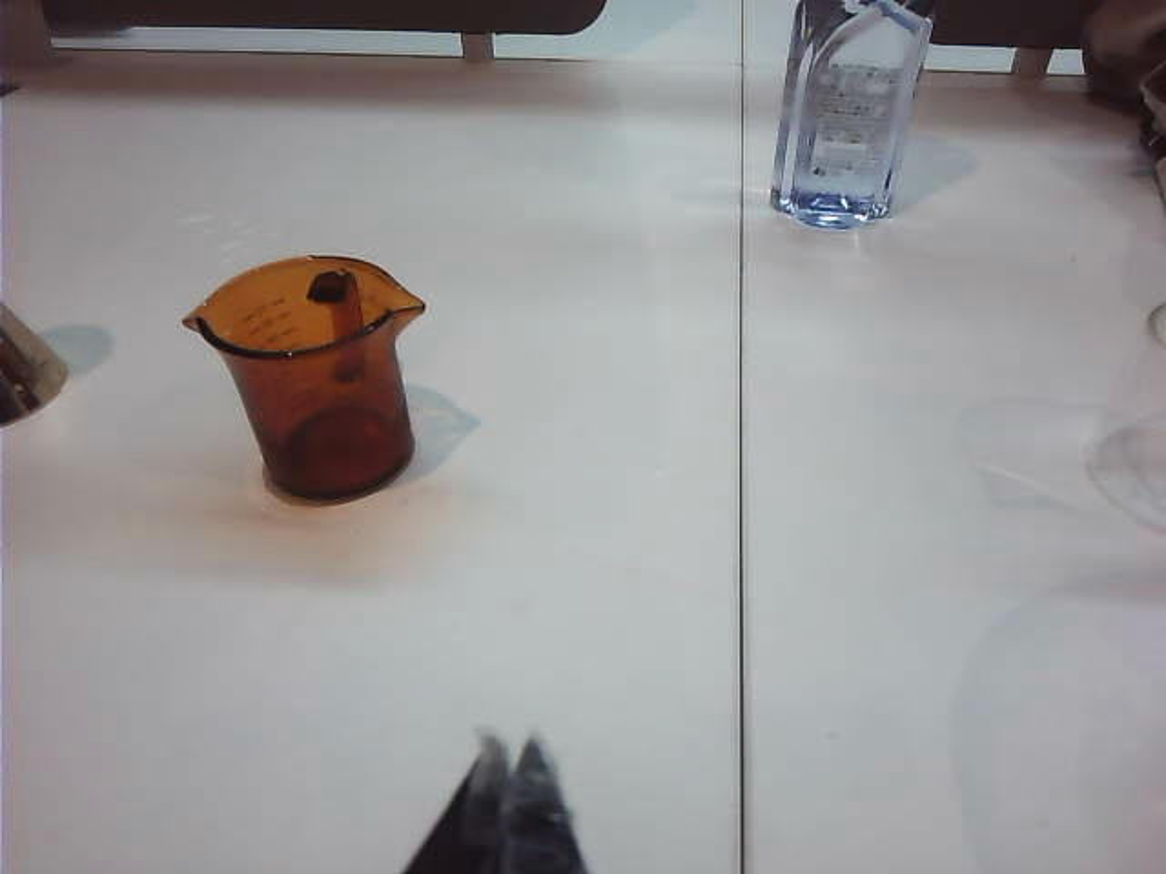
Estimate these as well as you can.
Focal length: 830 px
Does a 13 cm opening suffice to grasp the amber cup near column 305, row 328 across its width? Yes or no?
Yes
